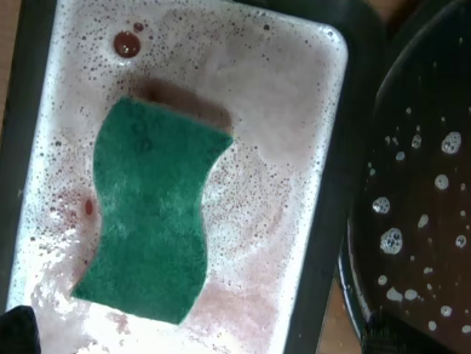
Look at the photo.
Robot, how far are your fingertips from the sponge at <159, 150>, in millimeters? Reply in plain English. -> The distance from the fingertips to the sponge at <159, 150> is 129 mm.
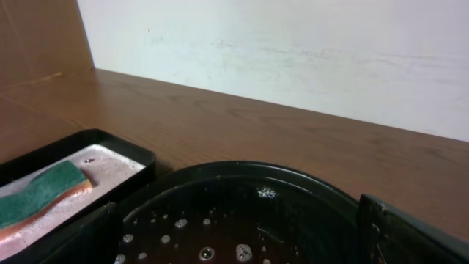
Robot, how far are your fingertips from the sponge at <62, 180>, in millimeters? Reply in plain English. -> The distance from the fingertips to the sponge at <62, 180> is 337 mm.
